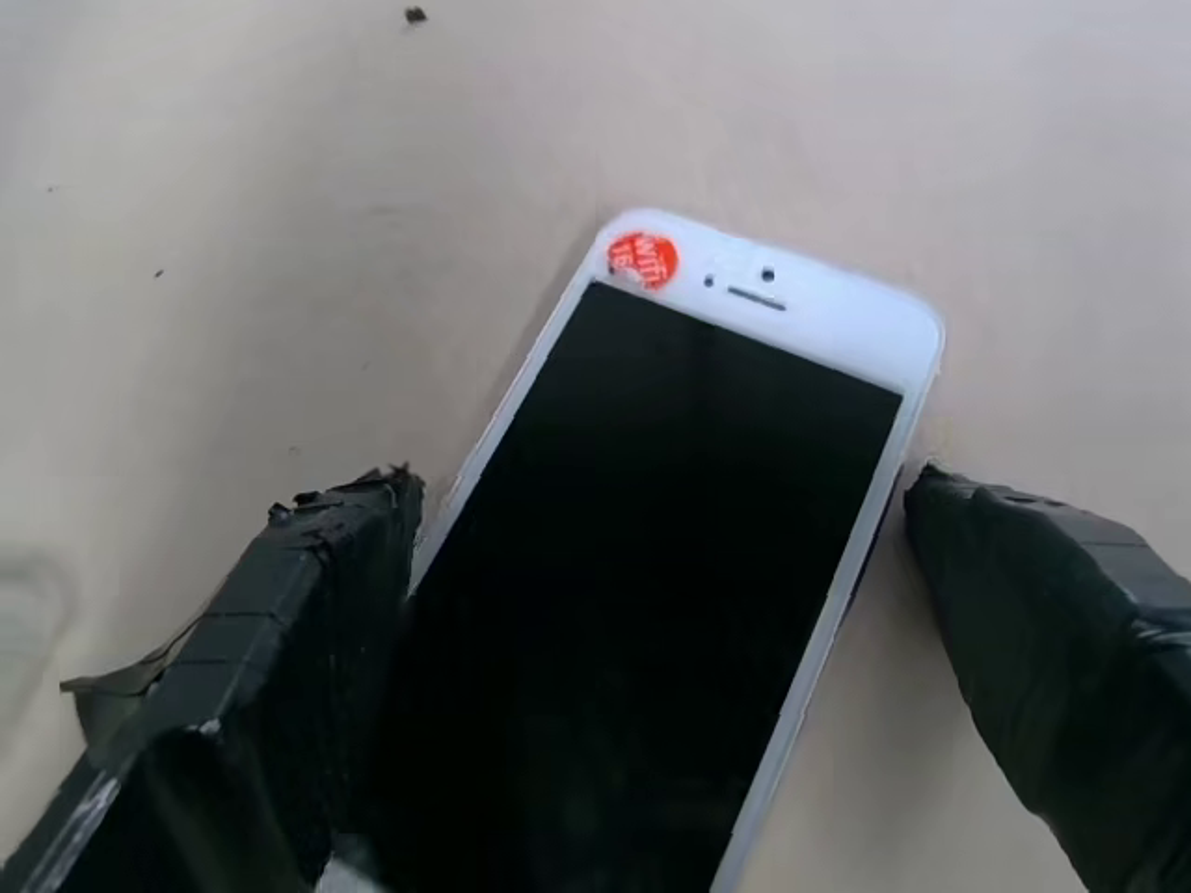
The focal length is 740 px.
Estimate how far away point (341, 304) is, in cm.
12.8
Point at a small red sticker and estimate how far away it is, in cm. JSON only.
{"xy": [646, 255], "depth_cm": 12.0}
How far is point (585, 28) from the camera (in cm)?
14.1
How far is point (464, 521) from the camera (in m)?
0.11
